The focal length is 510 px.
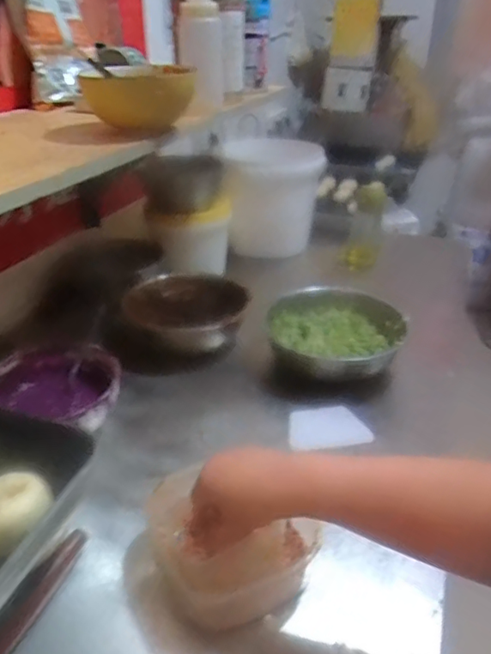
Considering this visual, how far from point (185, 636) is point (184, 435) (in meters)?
0.268

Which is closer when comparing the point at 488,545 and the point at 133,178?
the point at 488,545

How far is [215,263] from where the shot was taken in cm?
116.2

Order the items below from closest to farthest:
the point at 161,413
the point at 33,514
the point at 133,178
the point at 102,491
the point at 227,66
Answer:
the point at 33,514
the point at 102,491
the point at 161,413
the point at 227,66
the point at 133,178

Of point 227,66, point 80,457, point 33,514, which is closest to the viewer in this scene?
point 33,514

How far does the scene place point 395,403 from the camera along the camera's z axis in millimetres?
953

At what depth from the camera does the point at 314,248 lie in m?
1.312

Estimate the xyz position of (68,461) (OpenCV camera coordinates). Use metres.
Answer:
(-0.171, 0.129, 0.489)

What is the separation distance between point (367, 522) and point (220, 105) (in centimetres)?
73.8

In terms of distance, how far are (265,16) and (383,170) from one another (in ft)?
4.347

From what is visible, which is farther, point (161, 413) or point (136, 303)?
point (136, 303)

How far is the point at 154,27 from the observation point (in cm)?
130.2

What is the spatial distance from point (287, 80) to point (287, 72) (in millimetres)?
40

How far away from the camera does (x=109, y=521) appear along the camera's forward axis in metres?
0.583

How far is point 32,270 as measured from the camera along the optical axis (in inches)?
39.57

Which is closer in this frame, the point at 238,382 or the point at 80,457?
the point at 80,457

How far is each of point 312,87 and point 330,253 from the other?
1481 millimetres

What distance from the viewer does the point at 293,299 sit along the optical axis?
0.941 metres

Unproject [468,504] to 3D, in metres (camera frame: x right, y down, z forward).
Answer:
(0.158, 0.126, 0.368)

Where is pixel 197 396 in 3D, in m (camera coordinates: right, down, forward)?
(-0.071, 0.103, 0.765)

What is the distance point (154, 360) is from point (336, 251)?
62.6 centimetres

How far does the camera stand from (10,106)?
2.908 feet

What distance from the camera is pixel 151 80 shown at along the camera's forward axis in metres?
0.612
